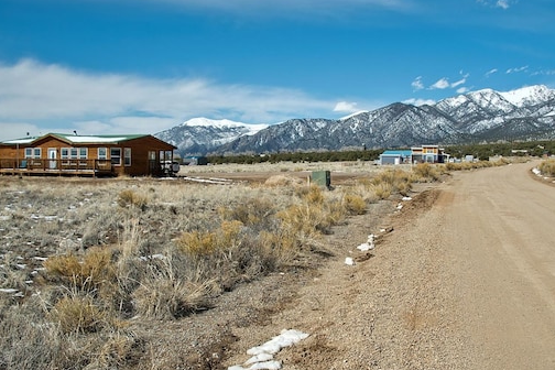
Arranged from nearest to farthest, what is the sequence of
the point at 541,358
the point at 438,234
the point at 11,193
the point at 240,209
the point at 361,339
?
the point at 541,358, the point at 361,339, the point at 438,234, the point at 240,209, the point at 11,193

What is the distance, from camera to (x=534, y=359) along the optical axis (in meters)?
4.08

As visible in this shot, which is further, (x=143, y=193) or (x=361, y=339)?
(x=143, y=193)

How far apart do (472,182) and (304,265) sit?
2413cm

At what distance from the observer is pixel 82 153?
4031 cm

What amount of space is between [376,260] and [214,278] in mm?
3324

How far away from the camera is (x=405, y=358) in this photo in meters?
4.28

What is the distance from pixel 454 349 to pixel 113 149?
38.5 metres

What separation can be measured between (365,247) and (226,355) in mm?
6222

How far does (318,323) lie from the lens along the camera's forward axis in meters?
5.65

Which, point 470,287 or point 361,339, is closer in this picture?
point 361,339

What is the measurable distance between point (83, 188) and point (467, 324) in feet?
76.4

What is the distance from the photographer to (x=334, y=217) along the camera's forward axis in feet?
46.0

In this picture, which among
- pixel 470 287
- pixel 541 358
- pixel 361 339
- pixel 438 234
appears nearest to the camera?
pixel 541 358

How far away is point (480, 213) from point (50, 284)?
12.1m

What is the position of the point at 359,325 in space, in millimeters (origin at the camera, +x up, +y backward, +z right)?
(-1631, -5284, 953)

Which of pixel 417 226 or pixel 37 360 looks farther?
pixel 417 226

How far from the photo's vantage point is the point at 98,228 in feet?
41.0

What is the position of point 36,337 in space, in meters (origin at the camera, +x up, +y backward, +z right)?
(-1.52, -4.65, -2.40)

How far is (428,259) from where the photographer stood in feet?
27.2

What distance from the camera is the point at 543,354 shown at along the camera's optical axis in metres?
4.19

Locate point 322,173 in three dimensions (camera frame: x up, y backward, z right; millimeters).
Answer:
(644, -26392, 2555)

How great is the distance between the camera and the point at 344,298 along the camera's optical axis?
6551 millimetres
